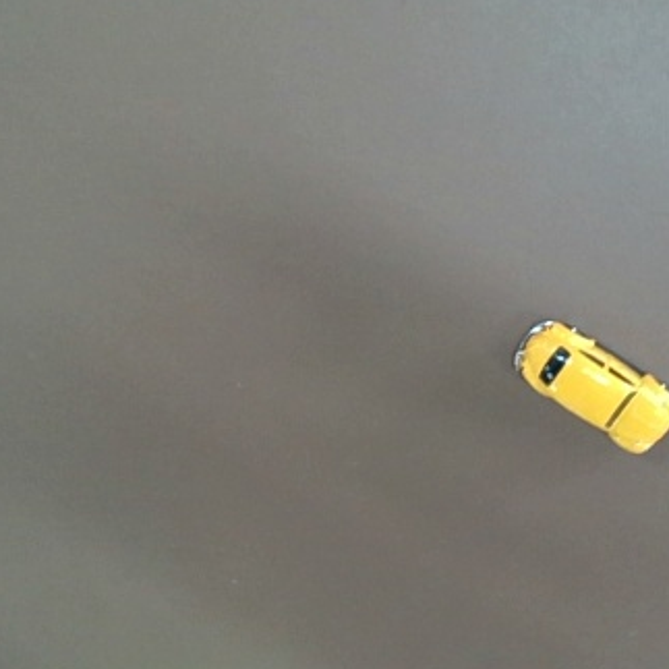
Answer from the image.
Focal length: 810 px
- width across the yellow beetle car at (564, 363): 44mm.
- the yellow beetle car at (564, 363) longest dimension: 108mm.
